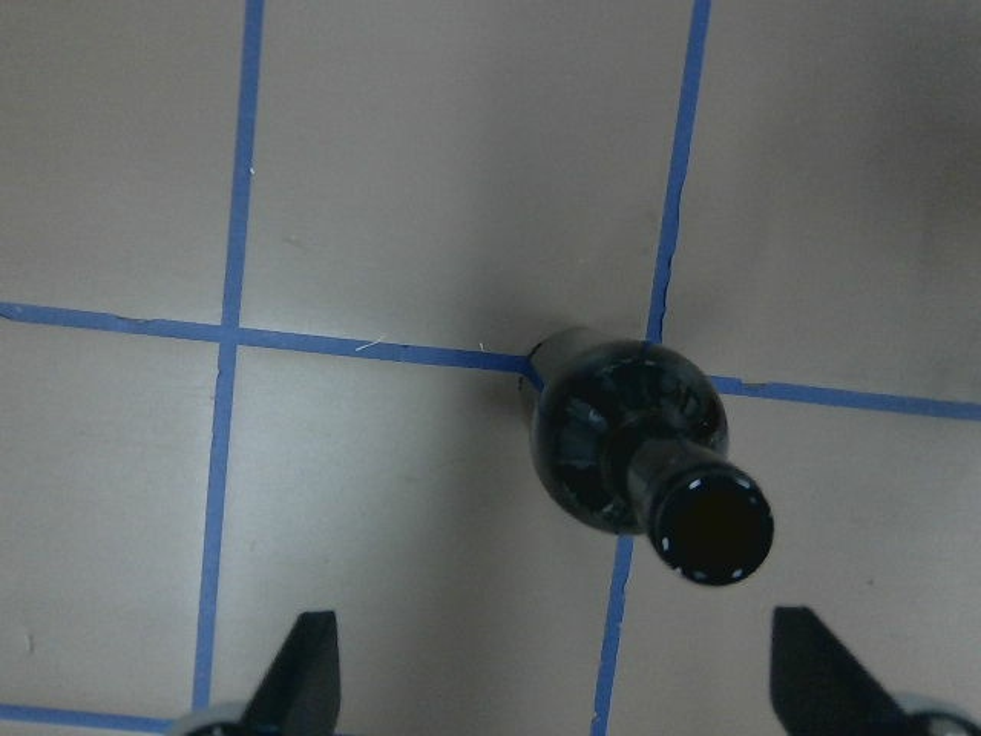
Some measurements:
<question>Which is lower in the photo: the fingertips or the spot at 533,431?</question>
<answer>the fingertips</answer>
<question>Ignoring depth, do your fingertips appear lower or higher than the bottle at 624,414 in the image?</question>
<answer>lower</answer>
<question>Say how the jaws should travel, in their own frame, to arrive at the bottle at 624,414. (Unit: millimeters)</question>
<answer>32 mm to the right, 34 mm up, 85 mm forward</answer>
